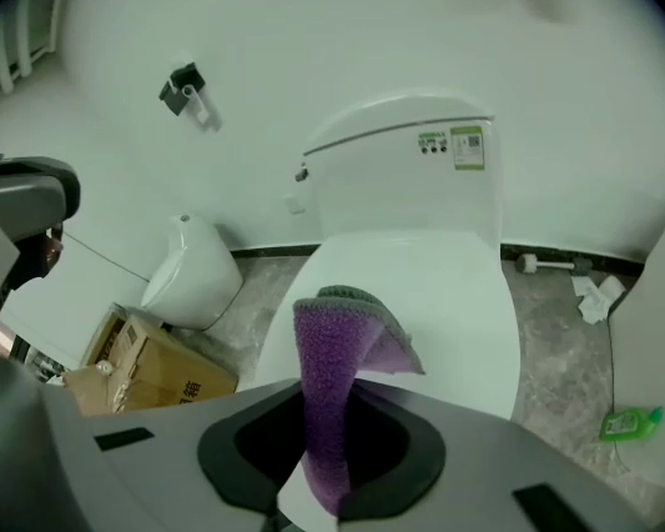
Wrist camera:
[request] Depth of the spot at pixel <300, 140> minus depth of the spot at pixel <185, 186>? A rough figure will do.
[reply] -38 cm
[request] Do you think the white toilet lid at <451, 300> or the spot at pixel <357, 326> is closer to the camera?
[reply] the spot at pixel <357, 326>
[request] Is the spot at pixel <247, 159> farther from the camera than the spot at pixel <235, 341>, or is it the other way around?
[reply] the spot at pixel <235, 341>
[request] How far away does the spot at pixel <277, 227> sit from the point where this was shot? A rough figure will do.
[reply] 106 cm
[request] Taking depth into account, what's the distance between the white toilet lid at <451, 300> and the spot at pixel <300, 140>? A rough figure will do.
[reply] 71 cm
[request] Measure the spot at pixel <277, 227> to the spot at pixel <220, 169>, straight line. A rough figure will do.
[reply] 44 cm
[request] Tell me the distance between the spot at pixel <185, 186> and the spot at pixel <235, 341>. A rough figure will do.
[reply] 104 cm
